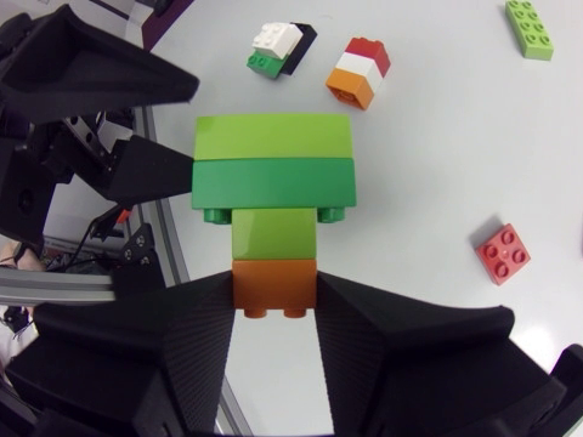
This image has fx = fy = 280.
Prompt: With the gripper opened to 4 centimeters, will the lime brick at (273, 232) fit between the fingers? (Y/N)
Response: Y.

Prompt: How long is the green brick at (253, 135) from one end to the other? Roughly is fine.
Response: 6 centimeters.

Prompt: What is the longest dimension of the lime brick at (273, 232)? Roughly is fine.
Response: 3 centimeters.

